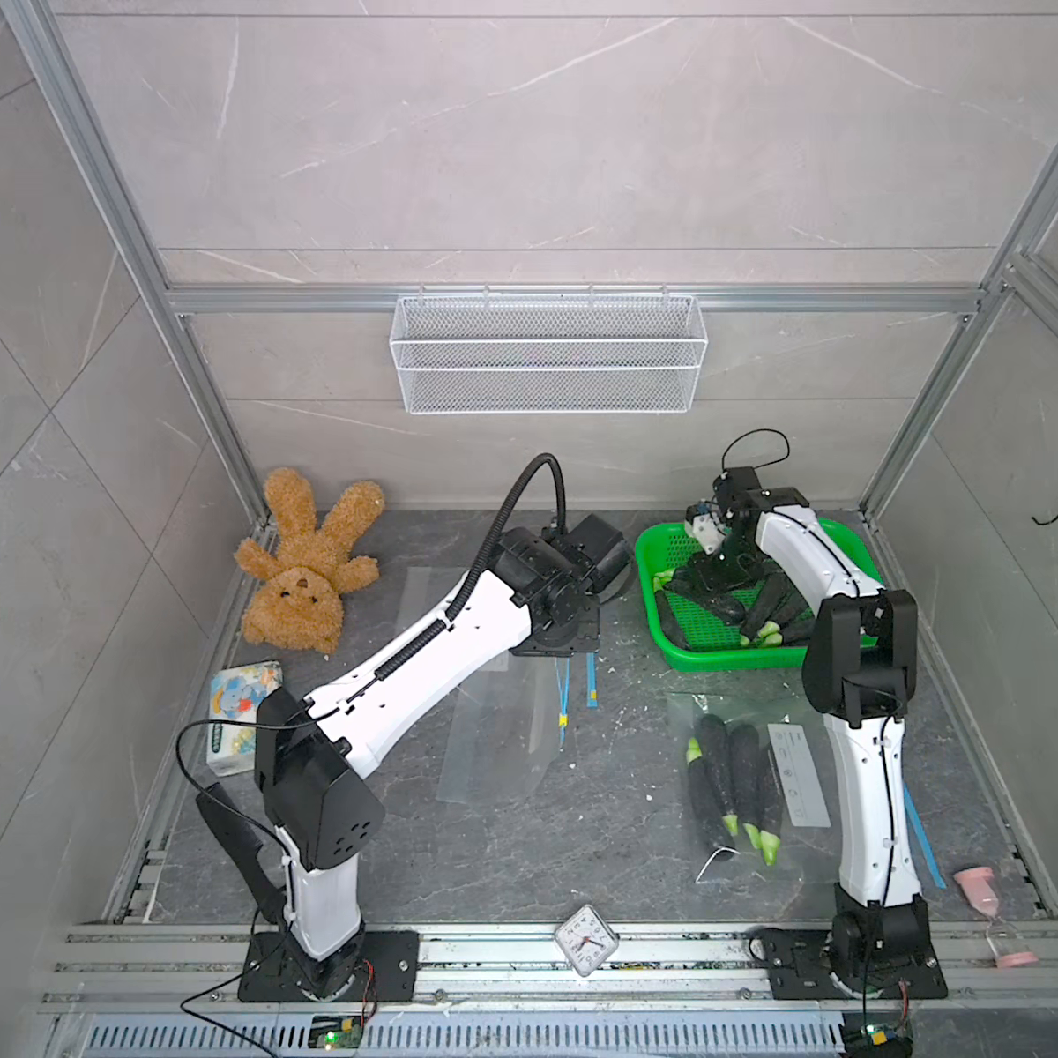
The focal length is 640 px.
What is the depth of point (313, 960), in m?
0.628
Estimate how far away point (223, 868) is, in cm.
82.5
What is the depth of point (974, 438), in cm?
99.9
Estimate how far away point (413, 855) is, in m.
0.835
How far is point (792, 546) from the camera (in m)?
0.743
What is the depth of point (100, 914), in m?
0.834
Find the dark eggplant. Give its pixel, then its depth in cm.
(769, 807), 84.7 cm
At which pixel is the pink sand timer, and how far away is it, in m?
(1008, 949), 0.756 m
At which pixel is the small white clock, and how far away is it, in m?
(587, 941), 0.754 m
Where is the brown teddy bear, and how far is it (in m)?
(303, 578), 0.991 m
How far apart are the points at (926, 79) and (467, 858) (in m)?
1.099
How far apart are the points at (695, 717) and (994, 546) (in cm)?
51.9
